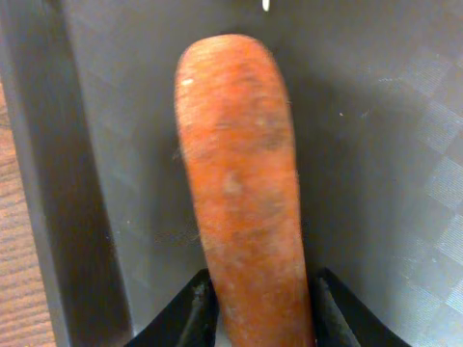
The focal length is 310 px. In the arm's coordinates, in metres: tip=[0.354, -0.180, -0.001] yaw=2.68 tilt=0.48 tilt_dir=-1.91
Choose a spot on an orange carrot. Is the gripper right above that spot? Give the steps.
Orange carrot: pixel (233, 110)
Where the gripper would land: (261, 284)
Offset right in the picture ≈ -0.006 m
Offset up in the picture ≈ 0.051 m
Picture right, in the arm's axes = (cos(yaw), sin(yaw)) = (cos(2.68), sin(2.68)) = (-0.895, 0.445)
Picture up, in the arm's axes = (-sin(yaw), cos(yaw)) = (-0.445, -0.895)
Move = offset right · picture right + offset up · picture up = -0.006 · (-0.895, 0.445) + 0.051 · (-0.445, -0.895) = (-0.017, -0.048) m
Target = tip + move = (0.354, -0.180) + (-0.017, -0.048) = (0.337, -0.228) m
Distance to move = √((-0.017)² + (-0.048)²) = 0.051 m
Lined up (within 0.02 m)? 0.051 ≥ 0.02, so no
